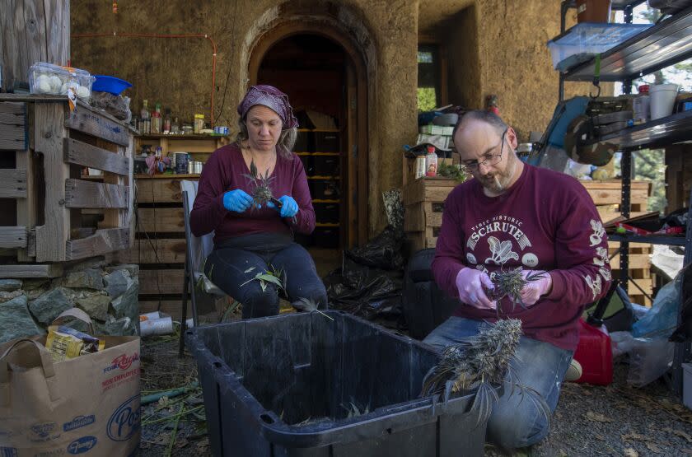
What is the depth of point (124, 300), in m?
3.379
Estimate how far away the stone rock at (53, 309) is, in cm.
278.5
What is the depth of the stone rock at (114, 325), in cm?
320.5
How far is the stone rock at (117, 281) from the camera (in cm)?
328.9
